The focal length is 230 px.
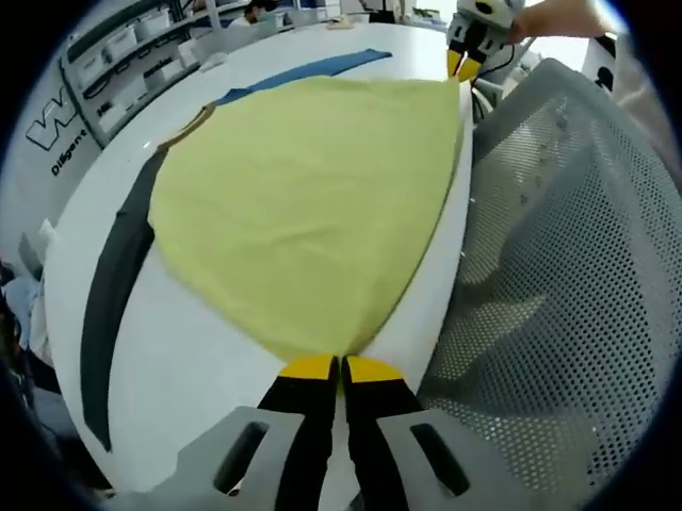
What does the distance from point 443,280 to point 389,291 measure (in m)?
0.041

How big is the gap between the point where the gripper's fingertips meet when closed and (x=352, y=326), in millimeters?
15

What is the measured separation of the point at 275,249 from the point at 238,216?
0.173 ft

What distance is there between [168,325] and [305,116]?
0.897ft

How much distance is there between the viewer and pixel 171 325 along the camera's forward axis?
0.138 meters

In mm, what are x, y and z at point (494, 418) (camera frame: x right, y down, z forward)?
(74, 81, 70)

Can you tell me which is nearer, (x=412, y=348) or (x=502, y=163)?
(x=412, y=348)

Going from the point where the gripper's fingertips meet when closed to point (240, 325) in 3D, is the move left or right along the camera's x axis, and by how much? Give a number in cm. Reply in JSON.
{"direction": "left", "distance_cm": 7.0}

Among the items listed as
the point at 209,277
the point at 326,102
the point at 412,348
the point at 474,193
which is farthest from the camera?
the point at 326,102

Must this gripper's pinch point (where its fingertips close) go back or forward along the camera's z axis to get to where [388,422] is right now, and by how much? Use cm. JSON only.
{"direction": "back", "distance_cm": 7.0}

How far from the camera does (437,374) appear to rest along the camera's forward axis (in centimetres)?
12.1

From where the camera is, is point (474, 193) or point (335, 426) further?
point (474, 193)

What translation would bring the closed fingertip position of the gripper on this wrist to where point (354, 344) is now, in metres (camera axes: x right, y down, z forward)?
(0.008, 0.004, 0.006)

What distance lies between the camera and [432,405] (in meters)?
0.108

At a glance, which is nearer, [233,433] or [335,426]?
[233,433]

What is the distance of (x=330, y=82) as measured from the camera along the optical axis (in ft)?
0.930

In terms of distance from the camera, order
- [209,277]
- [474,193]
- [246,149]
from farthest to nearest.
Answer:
[246,149]
[474,193]
[209,277]

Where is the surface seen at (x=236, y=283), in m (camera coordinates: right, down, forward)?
(-0.080, 0.021, 0.152)

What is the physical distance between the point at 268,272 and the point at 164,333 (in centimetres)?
11.1

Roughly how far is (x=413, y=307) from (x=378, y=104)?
10.28 inches

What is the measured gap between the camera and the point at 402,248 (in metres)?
0.159

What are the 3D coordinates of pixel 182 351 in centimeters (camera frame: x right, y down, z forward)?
(-12.5, 7.5, 12.9)

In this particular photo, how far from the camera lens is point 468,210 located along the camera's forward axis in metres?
0.180

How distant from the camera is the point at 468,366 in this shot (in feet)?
0.353

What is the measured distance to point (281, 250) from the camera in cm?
16.1

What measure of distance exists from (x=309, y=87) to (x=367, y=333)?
1.162ft

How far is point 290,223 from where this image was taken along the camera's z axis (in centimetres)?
17.2
